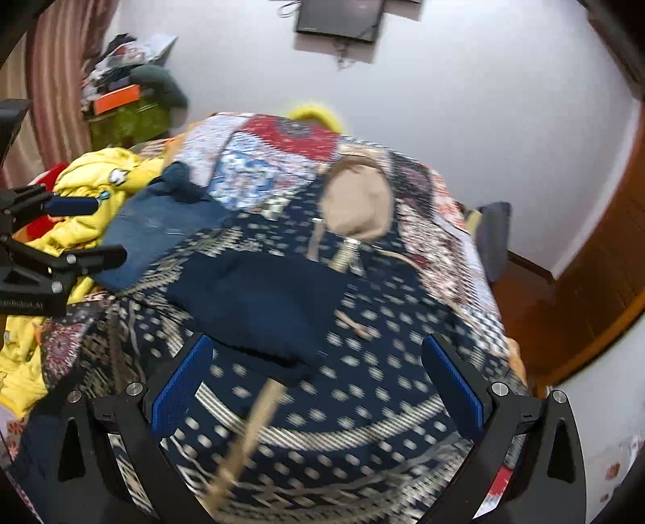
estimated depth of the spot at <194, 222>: 41.5 centimeters
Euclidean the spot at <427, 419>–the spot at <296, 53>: 146.3 centimeters
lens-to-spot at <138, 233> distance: 34.5 centimeters
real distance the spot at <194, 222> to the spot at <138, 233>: 11.1 centimeters
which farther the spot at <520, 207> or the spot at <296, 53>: The spot at <520, 207>
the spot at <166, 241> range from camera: 36.4 centimeters
